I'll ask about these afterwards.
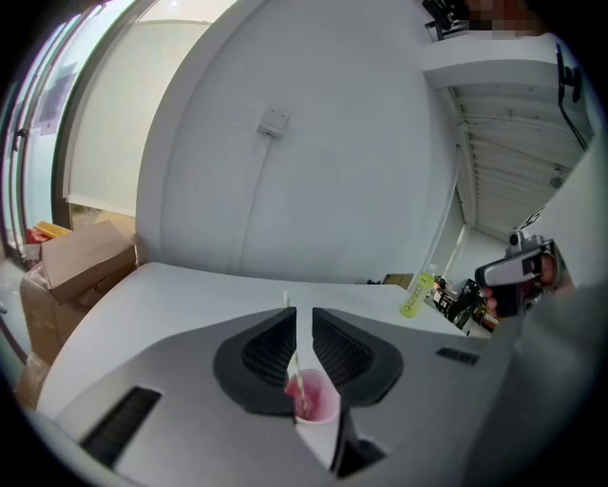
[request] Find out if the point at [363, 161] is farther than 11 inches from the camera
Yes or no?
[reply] yes
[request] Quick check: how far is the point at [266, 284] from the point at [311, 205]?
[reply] Around 12.7 inches.
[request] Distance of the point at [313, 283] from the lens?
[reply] It's about 19.7 inches away.
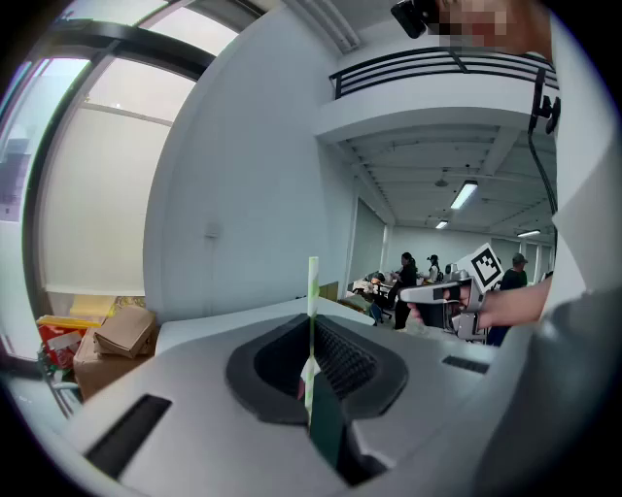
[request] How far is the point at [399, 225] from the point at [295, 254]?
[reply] It comes to 189.7 inches.
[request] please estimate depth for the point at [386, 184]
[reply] Approximately 105.8 inches.
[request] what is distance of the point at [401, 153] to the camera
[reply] Its depth is about 63.4 inches.
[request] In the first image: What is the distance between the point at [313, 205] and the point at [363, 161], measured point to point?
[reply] Around 12.2 inches.
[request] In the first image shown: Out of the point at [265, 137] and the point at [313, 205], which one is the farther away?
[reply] The point at [313, 205], it's more distant.
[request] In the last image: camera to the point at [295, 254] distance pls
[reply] 50.8 inches, roughly.
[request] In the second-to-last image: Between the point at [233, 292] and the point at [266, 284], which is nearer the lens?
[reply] The point at [233, 292] is closer to the camera.
